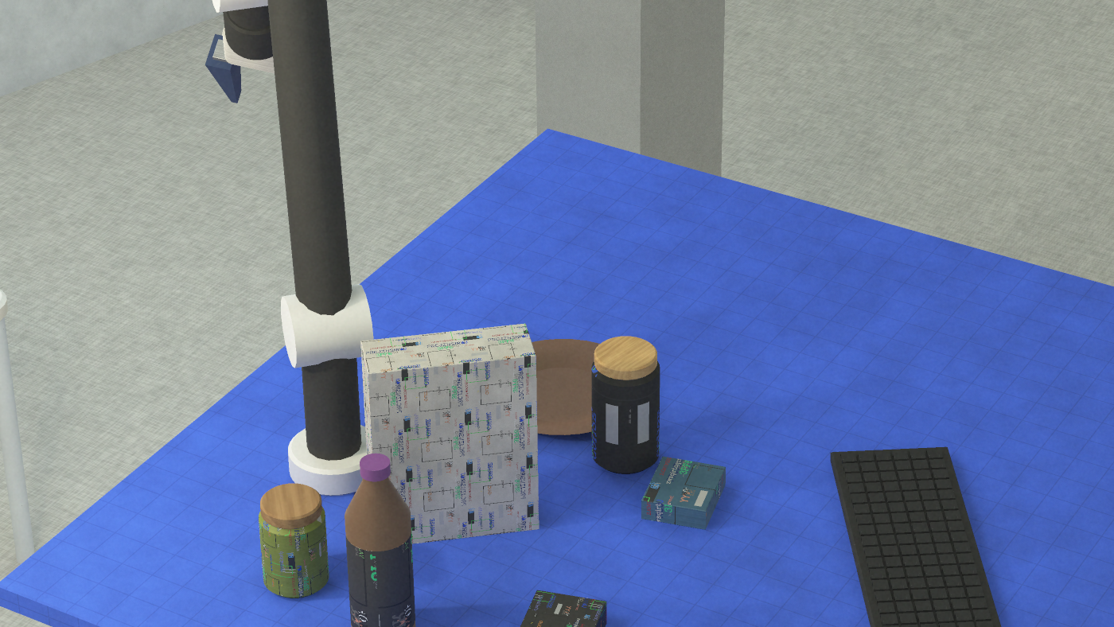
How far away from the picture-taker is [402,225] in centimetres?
537.1

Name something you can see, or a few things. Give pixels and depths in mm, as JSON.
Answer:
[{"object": "keyboard", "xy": [912, 539], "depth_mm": 3182}, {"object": "box", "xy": [683, 492], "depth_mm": 3243}]

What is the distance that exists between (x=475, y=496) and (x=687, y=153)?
162.3 cm

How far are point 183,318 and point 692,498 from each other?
2048 mm

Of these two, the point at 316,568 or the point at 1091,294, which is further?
the point at 1091,294

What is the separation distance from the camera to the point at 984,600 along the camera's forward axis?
3094 mm

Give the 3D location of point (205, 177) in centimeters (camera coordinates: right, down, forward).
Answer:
(-64.2, -24.8, 552.1)

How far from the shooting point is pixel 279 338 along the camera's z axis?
5064 millimetres

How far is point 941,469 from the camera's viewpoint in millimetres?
3289

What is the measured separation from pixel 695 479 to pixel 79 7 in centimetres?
288.7

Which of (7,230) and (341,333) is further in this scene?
(7,230)

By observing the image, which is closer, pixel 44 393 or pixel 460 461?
pixel 460 461

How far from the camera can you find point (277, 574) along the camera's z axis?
3117 mm

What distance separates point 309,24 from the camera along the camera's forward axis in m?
3.057

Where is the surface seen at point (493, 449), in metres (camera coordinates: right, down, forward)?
(-0.066, 0.143, 3.166)

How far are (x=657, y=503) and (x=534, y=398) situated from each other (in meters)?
0.195

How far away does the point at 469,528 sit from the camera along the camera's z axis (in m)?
3.215

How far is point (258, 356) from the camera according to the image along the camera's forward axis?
16.467 ft
